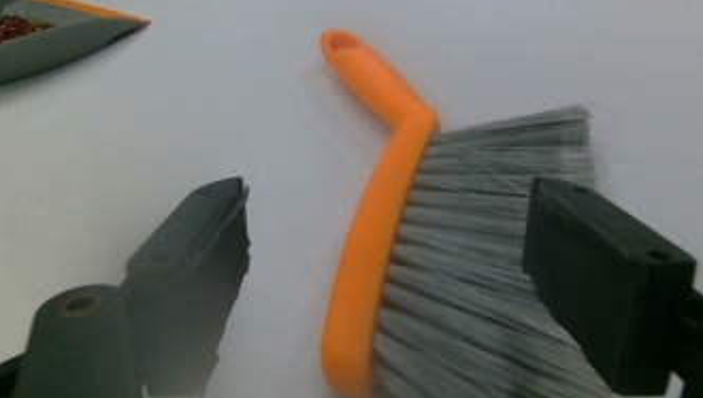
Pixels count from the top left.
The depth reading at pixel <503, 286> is 14.0 cm.
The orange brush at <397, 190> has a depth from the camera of 17.6 cm.
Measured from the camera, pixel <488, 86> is 22.7 cm away.
